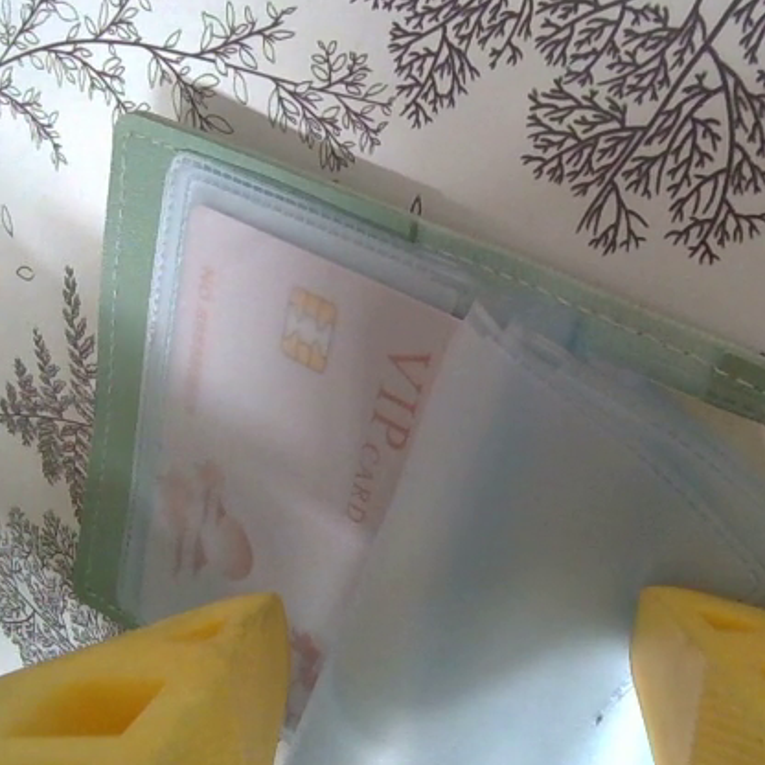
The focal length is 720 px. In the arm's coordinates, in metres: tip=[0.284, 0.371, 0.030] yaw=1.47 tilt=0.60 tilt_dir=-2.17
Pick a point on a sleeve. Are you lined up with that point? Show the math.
Sleeve: at (569, 497)
Where the gripper would land if lowered vertically: (485, 602)
Gap right in the picture ≈ 0.010 m
Gap up in the picture ≈ 0.016 m
Picture right, in the arm's axes = (cos(yaw), sin(yaw)) = (cos(1.47), sin(1.47)) = (0.101, 0.995)
Picture up, in the arm's axes = (-sin(yaw), cos(yaw)) = (-0.995, 0.101)
Move = gap right * picture right + gap up * picture up = 0.010 * (0.101, 0.995) + 0.016 * (-0.995, 0.101) = (-0.015, 0.012) m
Target = tip + move = (0.284, 0.371) + (-0.015, 0.012) = (0.269, 0.383) m
Length of the move = sqrt((-0.015)^2 + 0.012^2) = 0.019 m
Lined up (within 0.02 m)? 0.019 < 0.02, so yes
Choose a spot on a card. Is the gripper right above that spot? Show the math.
Card: at (256, 442)
Where the gripper would land if lowered vertically: (485, 602)
Gap right in the picture ≈ -0.043 m
Gap up in the picture ≈ 0.017 m
Picture right, in the arm's axes = (cos(yaw), sin(yaw)) = (cos(1.47), sin(1.47)) = (0.101, 0.995)
Picture up, in the arm's axes = (-sin(yaw), cos(yaw)) = (-0.995, 0.101)
Move = gap right * picture right + gap up * picture up = -0.043 * (0.101, 0.995) + 0.017 * (-0.995, 0.101) = (-0.021, -0.041) m
Target = tip + move = (0.284, 0.371) + (-0.021, -0.041) = (0.263, 0.330) m
Length of the move = sqrt((-0.021)^2 + (-0.041)^2) = 0.046 m
Lined up (within 0.02 m)? 0.046 >= 0.02, so no
